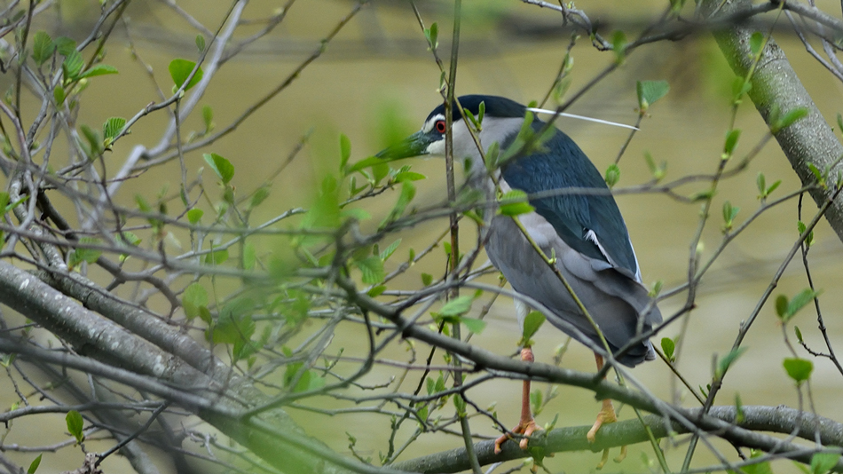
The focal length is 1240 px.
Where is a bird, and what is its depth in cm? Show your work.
Location: (555, 231)
Edges: (469, 95), (616, 417)
Size in the image = sqrt((616 - 469)^2 + (417 - 95)^2) = 354 px
True size: about 41.0 cm
Depth = focal length * true size / size in the image = 1240 * 41.0 / 354 = 143.6 cm
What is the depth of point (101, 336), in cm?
112.9
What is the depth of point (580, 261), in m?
1.403
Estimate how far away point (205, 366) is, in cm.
108.9
